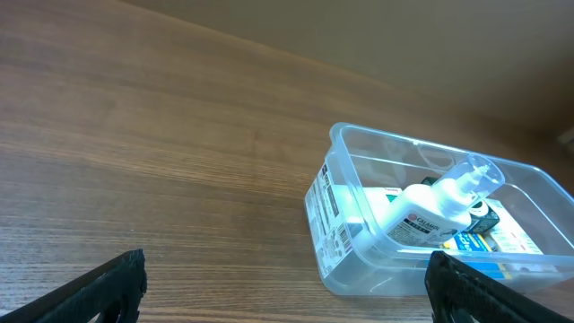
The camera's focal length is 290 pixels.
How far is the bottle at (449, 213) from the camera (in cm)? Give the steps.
Physical size ≈ 4.4 cm
Endpoints: (434, 184), (459, 232)
Size in the image = √((459 − 434)² + (232 − 184)²) = 54 px
Depth = focal length × physical size ÷ size in the image = 290 × 4.4 ÷ 54 = 23.6 cm
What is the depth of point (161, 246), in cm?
23.4
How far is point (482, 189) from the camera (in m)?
0.22
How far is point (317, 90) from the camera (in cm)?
52.7
